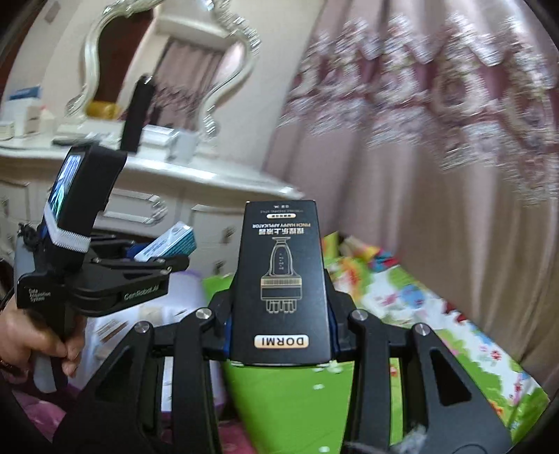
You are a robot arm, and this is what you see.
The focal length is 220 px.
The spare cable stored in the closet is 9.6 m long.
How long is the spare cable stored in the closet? 9.6 m
What distance separates the matte black carton at pixel (281, 279) from the camera? Roughly is fine. 9 cm
Give me the range from the camera to pixel (174, 74). Roughly is fine. 261 cm
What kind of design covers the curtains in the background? a floral pattern
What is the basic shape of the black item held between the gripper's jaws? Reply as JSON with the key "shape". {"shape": "rectangular box"}
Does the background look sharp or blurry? blurry
I'd like to know how much farther pixel (387, 238) is than pixel (417, 313) from where the camera is. Roughly is fine. 23 cm
distance camera pixel (260, 394)
Roughly is fine. 21 cm
